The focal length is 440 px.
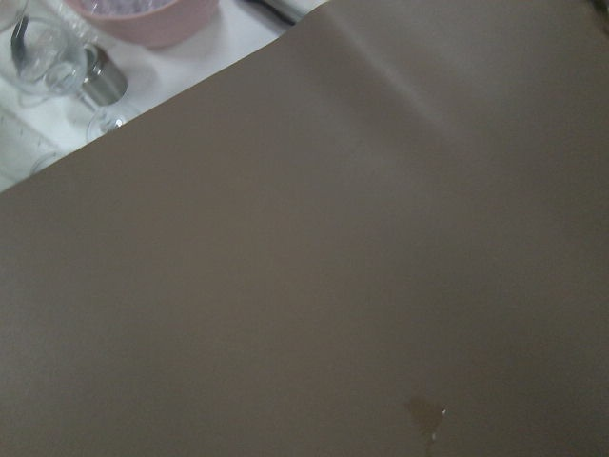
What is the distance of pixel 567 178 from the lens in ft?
1.14

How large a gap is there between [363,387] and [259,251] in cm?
12.8

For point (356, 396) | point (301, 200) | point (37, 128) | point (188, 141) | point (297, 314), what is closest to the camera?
point (356, 396)

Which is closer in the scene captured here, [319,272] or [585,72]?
[319,272]

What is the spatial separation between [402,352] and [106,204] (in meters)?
0.27

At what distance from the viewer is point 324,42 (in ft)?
1.31

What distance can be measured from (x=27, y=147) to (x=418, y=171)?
36.4 cm

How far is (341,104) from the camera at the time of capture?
384 millimetres

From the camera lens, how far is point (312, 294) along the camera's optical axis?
0.34 m

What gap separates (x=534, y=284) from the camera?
1.072 feet

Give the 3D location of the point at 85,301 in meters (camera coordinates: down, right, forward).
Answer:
(0.056, -0.175, 0.352)

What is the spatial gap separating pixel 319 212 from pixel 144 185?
152 millimetres

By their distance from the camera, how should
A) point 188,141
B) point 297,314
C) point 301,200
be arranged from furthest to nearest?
point 188,141
point 301,200
point 297,314

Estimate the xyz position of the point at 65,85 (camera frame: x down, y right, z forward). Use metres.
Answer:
(-0.134, -0.221, 0.406)

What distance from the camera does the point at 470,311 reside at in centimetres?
32.5

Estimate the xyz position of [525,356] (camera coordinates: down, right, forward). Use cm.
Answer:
(8.9, 15.6, 31.3)

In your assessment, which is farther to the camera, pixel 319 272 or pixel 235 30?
pixel 235 30

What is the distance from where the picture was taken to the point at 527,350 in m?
0.31

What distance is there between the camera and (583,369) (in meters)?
0.31

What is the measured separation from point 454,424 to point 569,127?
0.25 metres

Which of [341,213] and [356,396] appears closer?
[356,396]

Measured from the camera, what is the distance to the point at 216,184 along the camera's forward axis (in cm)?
37.3

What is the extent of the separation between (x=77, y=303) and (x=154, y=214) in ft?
0.30
